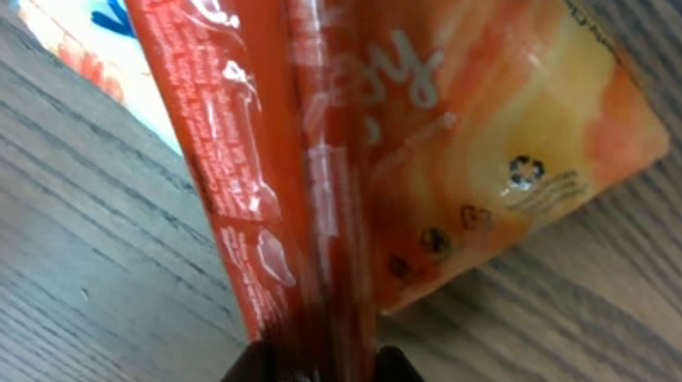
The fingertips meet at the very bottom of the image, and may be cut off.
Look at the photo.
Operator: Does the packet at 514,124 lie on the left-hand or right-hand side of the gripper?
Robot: Right
